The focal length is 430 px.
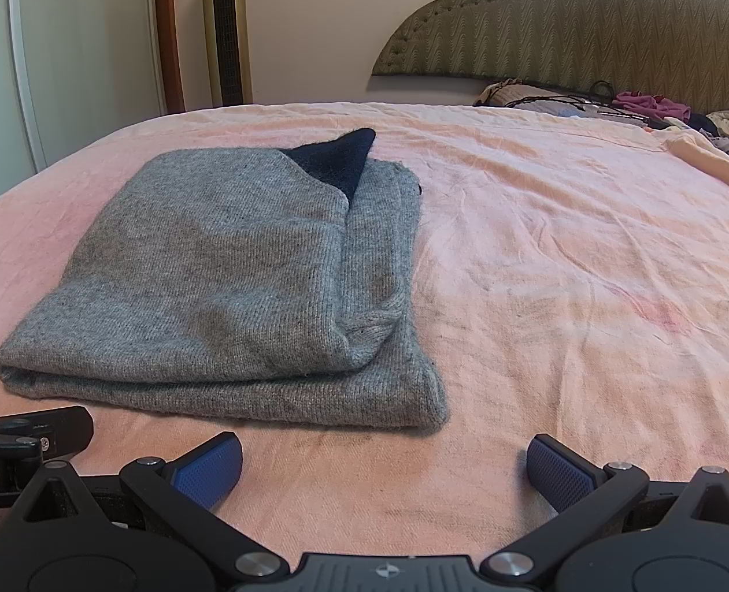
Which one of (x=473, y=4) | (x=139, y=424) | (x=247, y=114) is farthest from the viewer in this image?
(x=473, y=4)

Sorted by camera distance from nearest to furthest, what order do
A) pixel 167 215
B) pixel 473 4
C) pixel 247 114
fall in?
pixel 167 215 → pixel 247 114 → pixel 473 4

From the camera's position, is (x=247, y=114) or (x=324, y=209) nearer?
(x=324, y=209)

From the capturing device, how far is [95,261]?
0.213m

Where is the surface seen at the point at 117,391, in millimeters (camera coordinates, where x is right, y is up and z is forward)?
(-104, -37, 156)

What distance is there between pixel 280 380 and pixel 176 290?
8.1cm

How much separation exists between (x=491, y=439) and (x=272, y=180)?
197 mm

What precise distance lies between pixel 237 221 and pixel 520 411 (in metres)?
0.167

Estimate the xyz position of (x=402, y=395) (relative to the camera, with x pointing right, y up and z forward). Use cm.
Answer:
(1.3, -3.3, 14.1)

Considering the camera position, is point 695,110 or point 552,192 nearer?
point 552,192

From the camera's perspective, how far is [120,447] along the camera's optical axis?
0.144 meters

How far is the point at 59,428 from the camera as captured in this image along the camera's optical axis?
11.5 centimetres

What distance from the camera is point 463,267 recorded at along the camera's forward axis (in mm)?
237

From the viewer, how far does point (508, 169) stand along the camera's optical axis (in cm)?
36.4

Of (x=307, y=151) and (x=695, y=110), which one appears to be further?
(x=695, y=110)

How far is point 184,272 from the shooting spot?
0.201m

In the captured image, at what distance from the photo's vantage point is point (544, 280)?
0.226 metres

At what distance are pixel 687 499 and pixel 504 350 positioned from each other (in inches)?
4.90

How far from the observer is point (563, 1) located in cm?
105.0

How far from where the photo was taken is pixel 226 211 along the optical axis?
0.225 m

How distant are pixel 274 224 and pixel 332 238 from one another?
0.035 metres

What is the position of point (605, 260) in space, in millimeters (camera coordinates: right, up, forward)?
(150, 25, 238)

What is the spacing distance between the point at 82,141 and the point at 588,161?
1.182 meters
